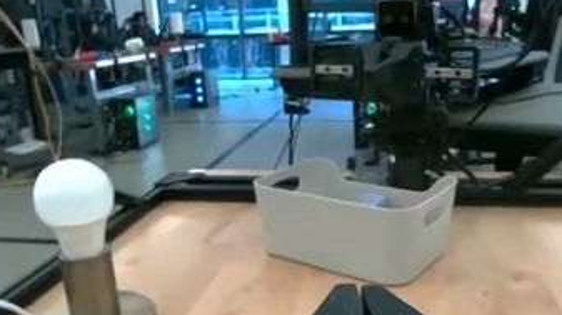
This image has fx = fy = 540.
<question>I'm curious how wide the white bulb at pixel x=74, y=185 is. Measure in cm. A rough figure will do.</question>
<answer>approx. 5 centimeters</answer>
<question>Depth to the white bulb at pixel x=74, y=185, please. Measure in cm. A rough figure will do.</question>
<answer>approx. 41 centimeters</answer>
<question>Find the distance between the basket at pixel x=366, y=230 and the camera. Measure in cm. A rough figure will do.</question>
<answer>approx. 52 centimeters</answer>
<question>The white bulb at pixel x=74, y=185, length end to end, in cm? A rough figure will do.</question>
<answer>approx. 8 centimeters</answer>
